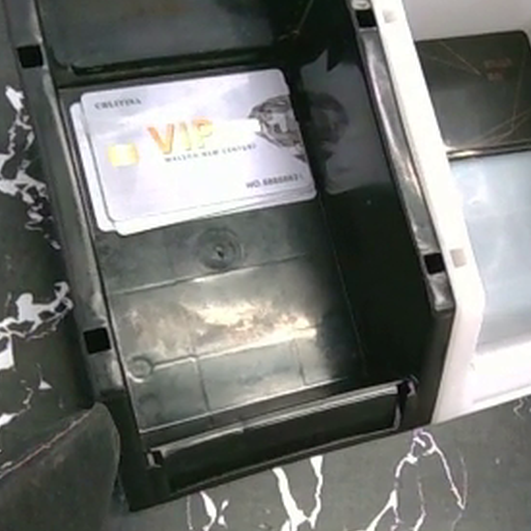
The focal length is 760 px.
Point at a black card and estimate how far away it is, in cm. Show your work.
Pixel: (491, 87)
Edge pixels: (470, 37), (504, 154)
Span in pixels = √((504 − 470)² + (154 − 37)²) = 122 px
Physical span ≈ 5.7 cm
Depth = focal length × physical span / span in pixels = 760 × 5.7 / 122 = 35.5 cm
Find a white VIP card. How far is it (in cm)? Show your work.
Pixel: (205, 145)
Edge pixels: (178, 81), (205, 217)
Span in pixels = √((205 − 178)² + (217 − 81)²) = 139 px
Physical span ≈ 5.8 cm
Depth = focal length × physical span / span in pixels = 760 × 5.8 / 139 = 31.7 cm
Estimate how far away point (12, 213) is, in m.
0.295
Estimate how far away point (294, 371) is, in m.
0.316
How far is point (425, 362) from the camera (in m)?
0.272
